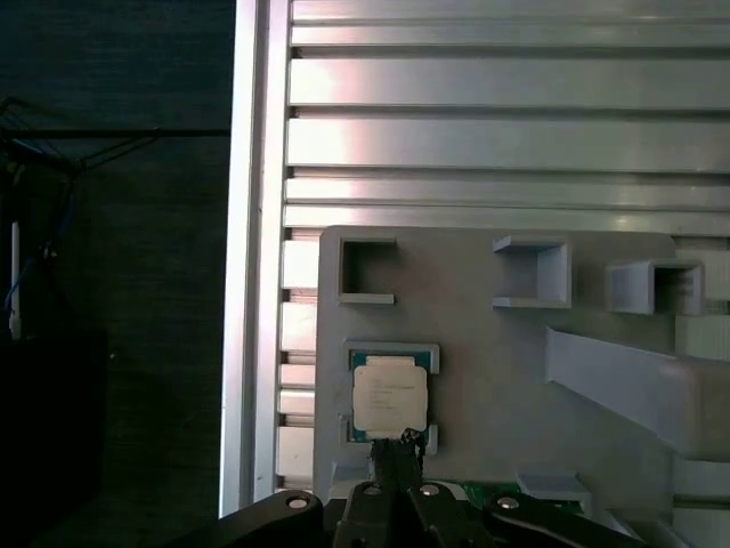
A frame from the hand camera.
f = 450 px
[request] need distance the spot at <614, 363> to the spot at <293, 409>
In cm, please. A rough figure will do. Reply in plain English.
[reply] The distance separating the spot at <614, 363> and the spot at <293, 409> is roughly 19 cm.
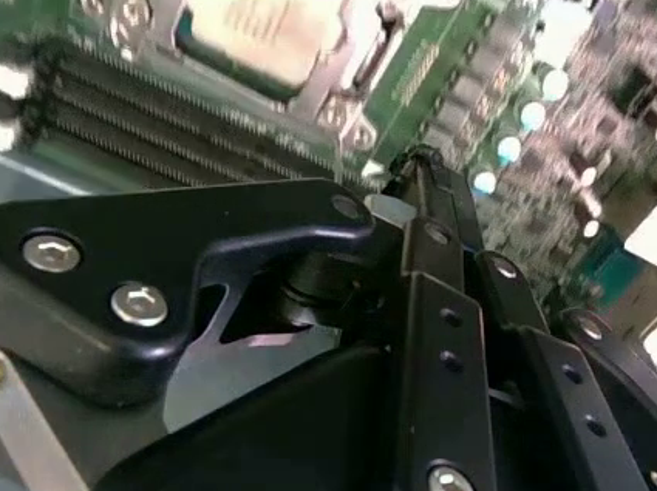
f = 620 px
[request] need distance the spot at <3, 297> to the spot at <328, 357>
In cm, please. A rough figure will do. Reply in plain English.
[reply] The distance separating the spot at <3, 297> and the spot at <328, 357> is roughly 4 cm.
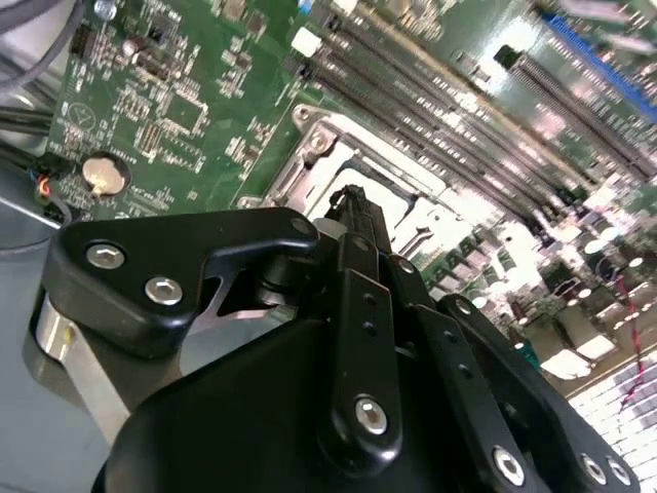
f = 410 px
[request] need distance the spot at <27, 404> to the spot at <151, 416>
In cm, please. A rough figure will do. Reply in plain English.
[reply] The distance separating the spot at <27, 404> and the spot at <151, 416> is roughly 18 cm.
